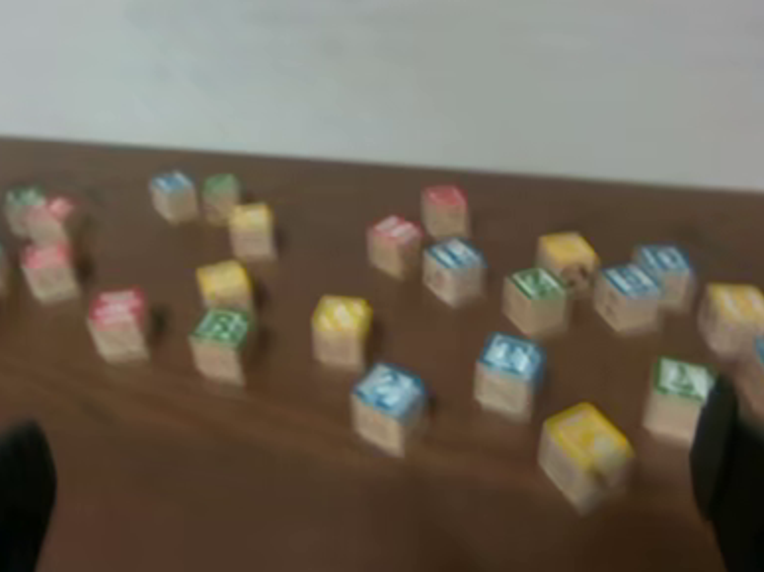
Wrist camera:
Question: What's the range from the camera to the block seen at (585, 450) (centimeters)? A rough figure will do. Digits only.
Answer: 30

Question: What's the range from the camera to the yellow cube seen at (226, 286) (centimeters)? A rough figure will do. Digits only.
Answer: 43

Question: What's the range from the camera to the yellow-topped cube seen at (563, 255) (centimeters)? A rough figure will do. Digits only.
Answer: 44

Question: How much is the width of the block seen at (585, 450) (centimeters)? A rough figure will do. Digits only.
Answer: 4

